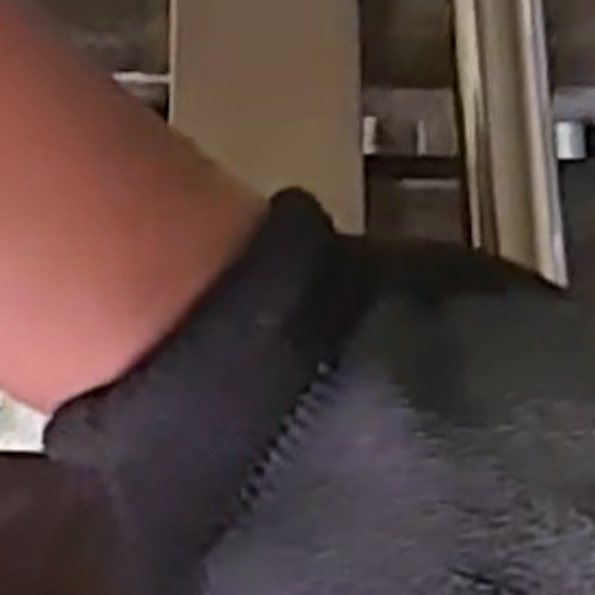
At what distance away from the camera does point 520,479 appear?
0.904 feet

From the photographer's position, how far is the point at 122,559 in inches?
14.40

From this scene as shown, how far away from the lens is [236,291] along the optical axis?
11.64 inches

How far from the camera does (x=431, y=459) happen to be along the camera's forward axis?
27.6 cm

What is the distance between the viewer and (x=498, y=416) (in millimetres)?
279

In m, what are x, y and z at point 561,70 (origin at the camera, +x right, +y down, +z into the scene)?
(0.074, -0.064, 0.387)

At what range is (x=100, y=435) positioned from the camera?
29.4 centimetres

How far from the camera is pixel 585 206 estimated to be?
0.376 m

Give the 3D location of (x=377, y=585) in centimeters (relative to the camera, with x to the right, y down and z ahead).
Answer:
(1.6, 5.5, 27.5)

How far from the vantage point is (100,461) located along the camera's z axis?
0.296 metres

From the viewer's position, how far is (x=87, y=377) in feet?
0.970
